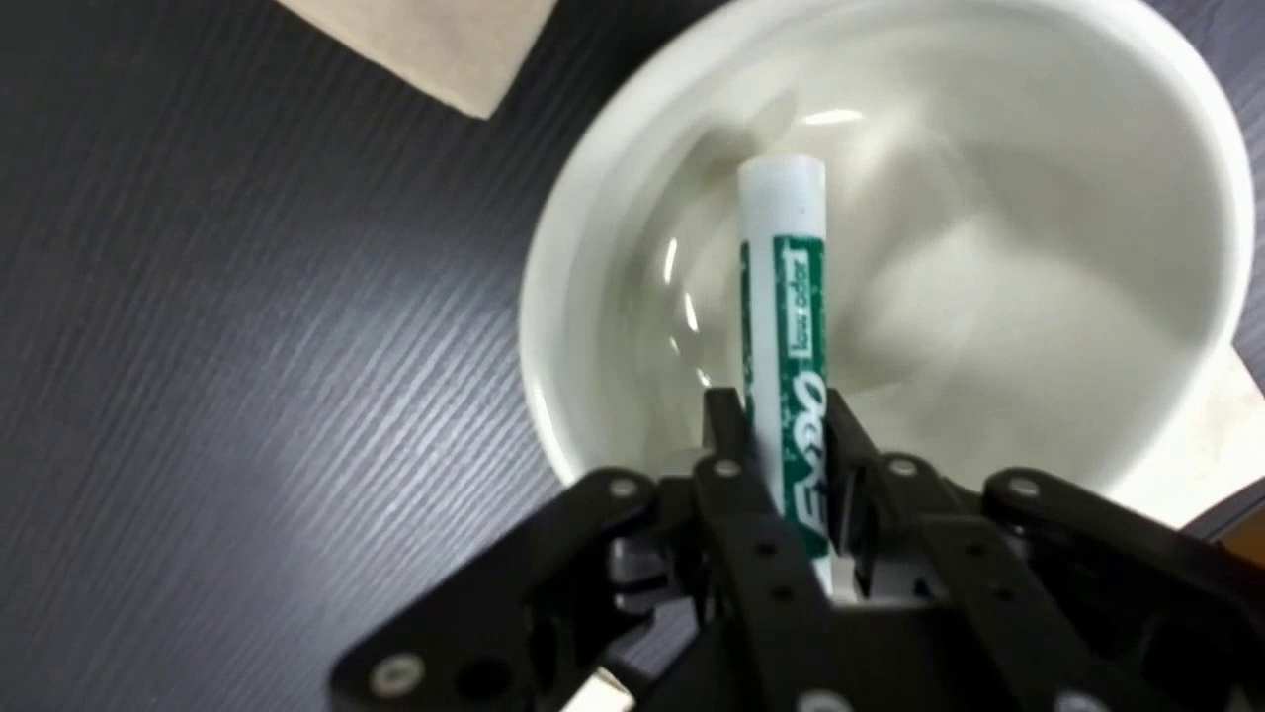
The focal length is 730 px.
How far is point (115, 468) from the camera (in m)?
0.205
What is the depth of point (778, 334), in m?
0.154
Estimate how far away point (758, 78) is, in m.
0.150
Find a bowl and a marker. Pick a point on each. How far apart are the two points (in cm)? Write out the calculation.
Bowl: pixel (1048, 395), depth ≈ 17.3 cm
Marker: pixel (783, 286), depth ≈ 15.4 cm
Offset in the image plane ≈ 7.1 cm
Depth offset = 17.3 − 15.4 = 1.9 cm
Total distance = √(offset in the image plane² + depth offset²) = √(7.1² + 1.9²) = 7.3 cm
